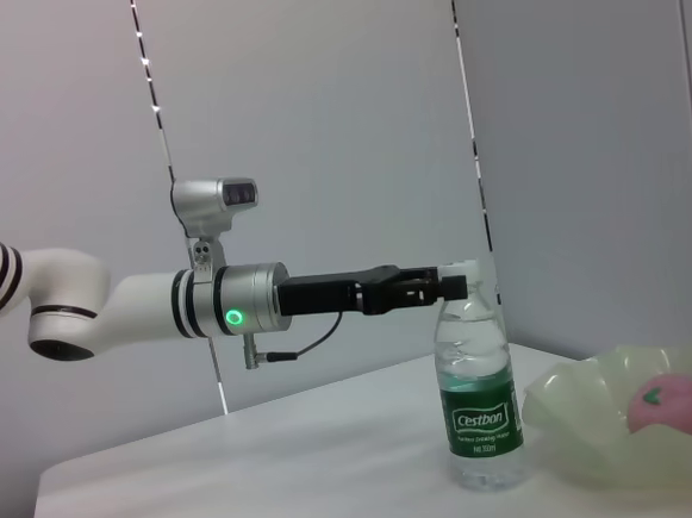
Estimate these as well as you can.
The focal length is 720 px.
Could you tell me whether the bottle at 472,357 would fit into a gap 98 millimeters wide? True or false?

true

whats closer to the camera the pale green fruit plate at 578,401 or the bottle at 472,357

the bottle

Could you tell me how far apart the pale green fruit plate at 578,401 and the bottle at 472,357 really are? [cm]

approx. 14.5 centimeters

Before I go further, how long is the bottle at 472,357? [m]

approx. 0.180 meters

